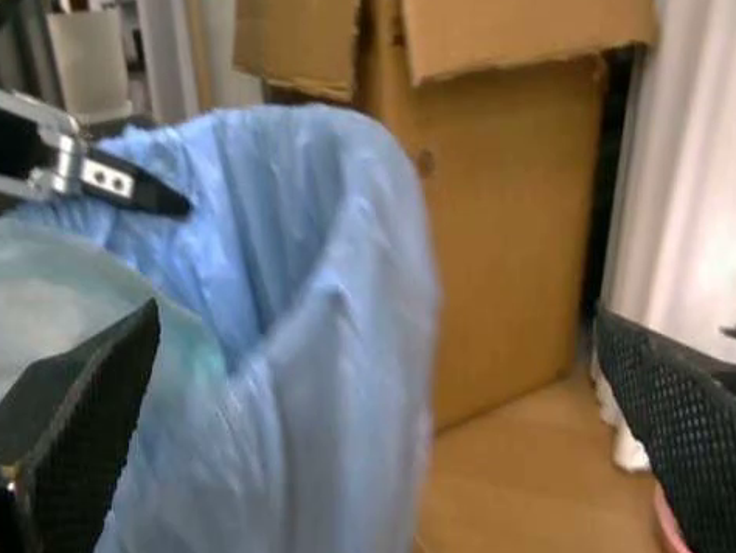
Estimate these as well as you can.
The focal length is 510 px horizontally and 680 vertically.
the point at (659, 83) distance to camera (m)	0.648
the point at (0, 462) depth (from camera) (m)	0.066
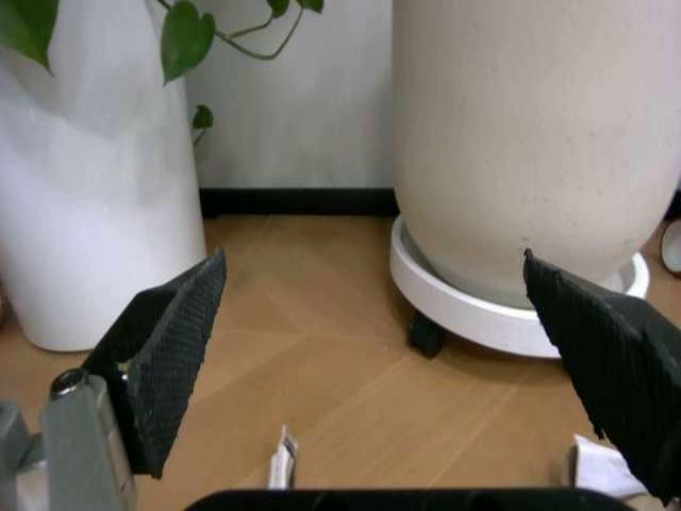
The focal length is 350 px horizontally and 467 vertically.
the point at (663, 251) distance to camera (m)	0.707
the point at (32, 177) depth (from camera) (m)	0.488
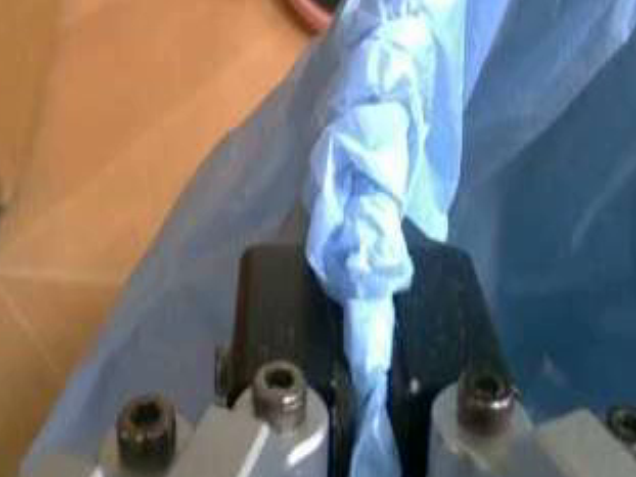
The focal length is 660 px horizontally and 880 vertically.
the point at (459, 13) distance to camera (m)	0.138
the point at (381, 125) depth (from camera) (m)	0.107
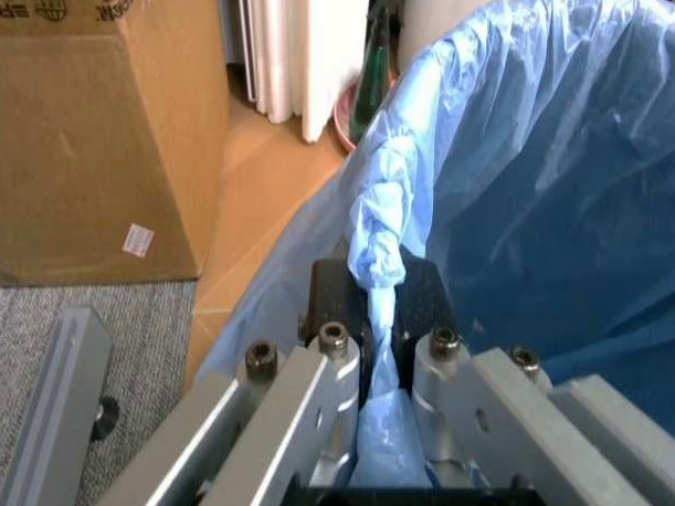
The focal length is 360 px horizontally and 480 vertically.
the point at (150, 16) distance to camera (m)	0.367
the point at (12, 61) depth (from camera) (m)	0.323
